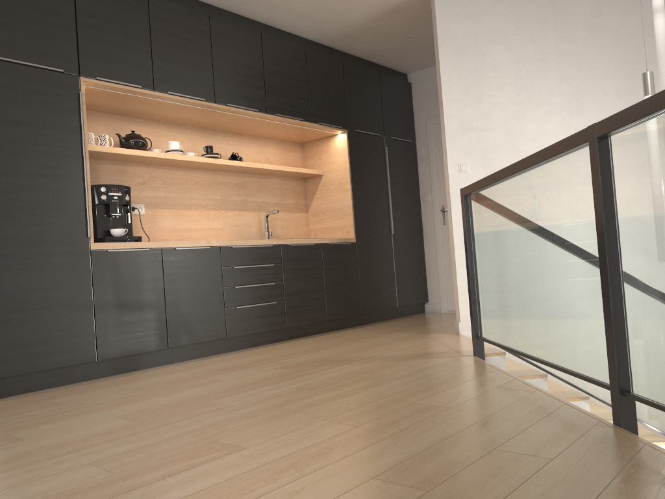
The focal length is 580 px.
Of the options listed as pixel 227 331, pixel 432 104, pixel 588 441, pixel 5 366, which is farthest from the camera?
pixel 432 104

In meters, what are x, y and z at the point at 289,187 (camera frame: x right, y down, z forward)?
(-0.43, -0.62, 5.76)

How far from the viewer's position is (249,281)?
4.52 meters

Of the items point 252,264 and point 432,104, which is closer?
point 252,264

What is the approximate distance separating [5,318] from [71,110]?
1303 millimetres

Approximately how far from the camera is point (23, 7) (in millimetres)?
3386

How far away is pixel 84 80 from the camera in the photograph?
11.9ft

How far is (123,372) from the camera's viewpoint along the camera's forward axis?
12.2ft

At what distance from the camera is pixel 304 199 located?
5908 mm

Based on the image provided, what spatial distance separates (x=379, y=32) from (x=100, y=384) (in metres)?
3.82

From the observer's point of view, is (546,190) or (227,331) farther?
(227,331)

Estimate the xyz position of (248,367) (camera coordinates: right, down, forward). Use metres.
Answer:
(-0.53, 0.74, 3.61)

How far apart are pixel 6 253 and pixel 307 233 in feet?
10.2

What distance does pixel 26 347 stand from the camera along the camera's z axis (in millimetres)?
3262

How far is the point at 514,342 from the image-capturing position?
9.28 feet

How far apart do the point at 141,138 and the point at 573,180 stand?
3232 millimetres

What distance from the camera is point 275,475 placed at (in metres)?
1.68

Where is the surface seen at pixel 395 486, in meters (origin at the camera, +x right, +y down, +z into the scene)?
(0.17, 0.63, 1.53)

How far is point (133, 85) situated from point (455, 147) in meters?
2.37

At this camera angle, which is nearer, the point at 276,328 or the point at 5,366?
the point at 5,366

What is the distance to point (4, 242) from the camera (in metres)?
3.21

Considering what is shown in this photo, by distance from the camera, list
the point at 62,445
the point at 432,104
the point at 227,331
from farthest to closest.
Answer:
1. the point at 432,104
2. the point at 227,331
3. the point at 62,445

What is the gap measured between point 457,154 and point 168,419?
9.74 ft
